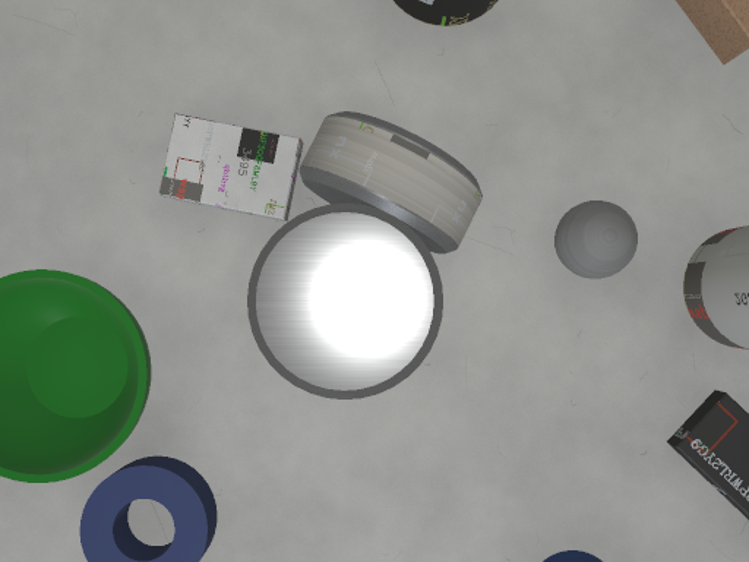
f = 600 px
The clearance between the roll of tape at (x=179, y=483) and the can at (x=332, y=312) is 9.0cm.
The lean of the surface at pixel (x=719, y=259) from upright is 0°.
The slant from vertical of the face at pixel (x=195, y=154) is 90°.
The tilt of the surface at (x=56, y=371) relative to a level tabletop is 0°.
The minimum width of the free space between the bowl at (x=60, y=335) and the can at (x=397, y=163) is 10.6cm.
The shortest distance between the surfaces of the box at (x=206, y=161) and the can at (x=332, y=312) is 2.0cm.
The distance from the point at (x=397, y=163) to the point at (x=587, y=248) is 11.1cm.
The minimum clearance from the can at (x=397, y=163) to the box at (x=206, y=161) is 1.6cm.
